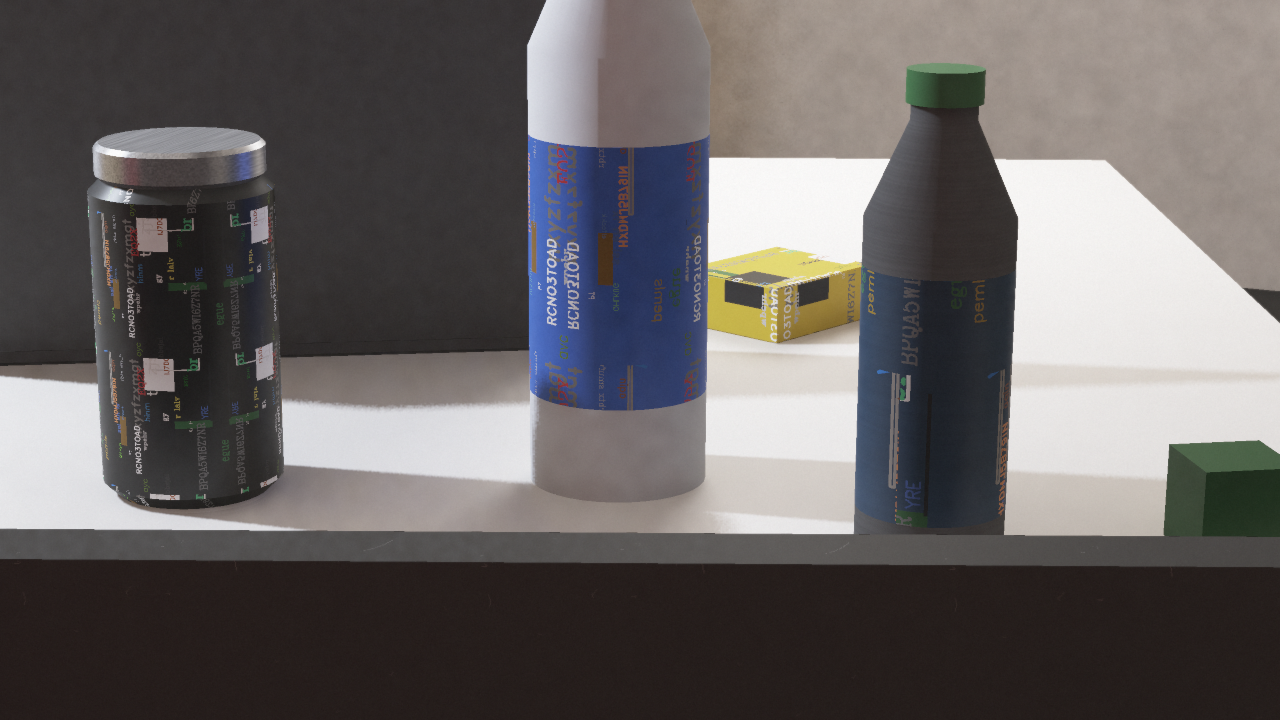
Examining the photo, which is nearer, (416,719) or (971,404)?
(416,719)

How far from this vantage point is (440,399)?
3.758ft

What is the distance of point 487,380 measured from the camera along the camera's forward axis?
1180 mm

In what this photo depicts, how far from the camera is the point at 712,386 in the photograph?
3.842 ft

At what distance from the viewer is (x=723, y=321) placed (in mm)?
1275

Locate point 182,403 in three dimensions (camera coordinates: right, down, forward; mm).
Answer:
(-186, 18, 963)

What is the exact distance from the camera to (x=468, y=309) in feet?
4.01

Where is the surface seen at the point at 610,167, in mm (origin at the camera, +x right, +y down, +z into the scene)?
(-12, -78, 956)

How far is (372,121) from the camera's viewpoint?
1.17 metres

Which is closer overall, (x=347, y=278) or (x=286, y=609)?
(x=286, y=609)

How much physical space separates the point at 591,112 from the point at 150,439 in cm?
22.4

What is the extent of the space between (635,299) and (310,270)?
284 mm

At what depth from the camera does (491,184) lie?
46.96 inches

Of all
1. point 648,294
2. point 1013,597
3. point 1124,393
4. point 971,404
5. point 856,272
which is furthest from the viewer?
point 856,272

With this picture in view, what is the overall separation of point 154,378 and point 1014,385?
0.44 metres

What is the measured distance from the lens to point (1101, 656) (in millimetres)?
511

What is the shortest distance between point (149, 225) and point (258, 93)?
22.4 cm
